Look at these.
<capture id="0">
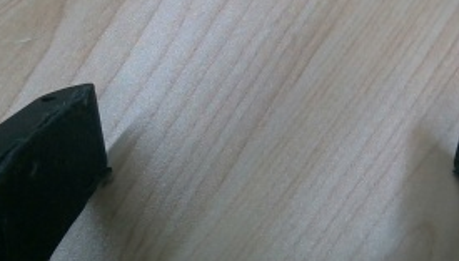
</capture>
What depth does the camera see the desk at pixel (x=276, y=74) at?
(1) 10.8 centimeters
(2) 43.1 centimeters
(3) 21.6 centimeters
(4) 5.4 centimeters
(1)
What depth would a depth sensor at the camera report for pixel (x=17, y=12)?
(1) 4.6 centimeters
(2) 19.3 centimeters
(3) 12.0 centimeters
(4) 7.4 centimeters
(3)
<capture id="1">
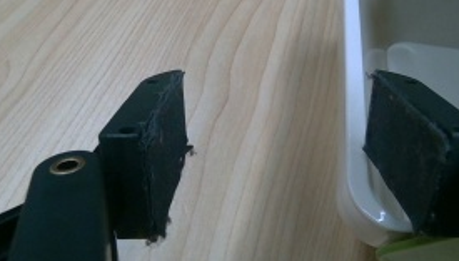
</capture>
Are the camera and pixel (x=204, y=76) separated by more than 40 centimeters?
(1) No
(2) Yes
(1)
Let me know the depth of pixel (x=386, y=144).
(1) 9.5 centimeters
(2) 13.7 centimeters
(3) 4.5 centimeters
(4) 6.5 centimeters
(1)
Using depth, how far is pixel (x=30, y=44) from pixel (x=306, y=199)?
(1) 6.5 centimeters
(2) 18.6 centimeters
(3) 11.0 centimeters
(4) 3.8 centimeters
(2)
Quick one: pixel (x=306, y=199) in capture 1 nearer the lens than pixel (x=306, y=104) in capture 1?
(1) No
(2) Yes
(2)
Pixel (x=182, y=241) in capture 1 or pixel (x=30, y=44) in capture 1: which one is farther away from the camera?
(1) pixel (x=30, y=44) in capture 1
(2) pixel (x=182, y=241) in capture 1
(1)
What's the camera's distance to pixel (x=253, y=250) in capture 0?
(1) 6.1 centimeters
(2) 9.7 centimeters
(2)
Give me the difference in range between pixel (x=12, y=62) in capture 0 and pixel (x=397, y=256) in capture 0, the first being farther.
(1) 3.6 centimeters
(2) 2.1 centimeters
(2)
